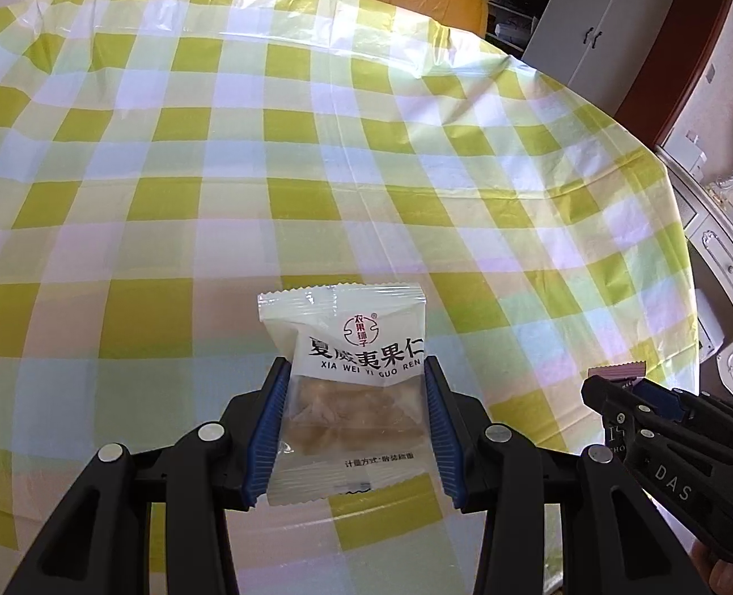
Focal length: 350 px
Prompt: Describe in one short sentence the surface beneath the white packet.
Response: It is a surface covered with a shiny checked cloth in yellow-green and pale colours.

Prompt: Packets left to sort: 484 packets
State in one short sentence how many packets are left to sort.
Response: There are 484 packets left to sort.

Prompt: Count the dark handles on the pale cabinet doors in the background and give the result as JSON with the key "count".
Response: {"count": 2}

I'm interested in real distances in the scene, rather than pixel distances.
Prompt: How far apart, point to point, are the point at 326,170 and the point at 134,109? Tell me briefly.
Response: Best guess: 22.3 cm.

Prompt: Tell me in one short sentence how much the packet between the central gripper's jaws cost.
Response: The photo doesn't show what the packet cost, so I can't tell.

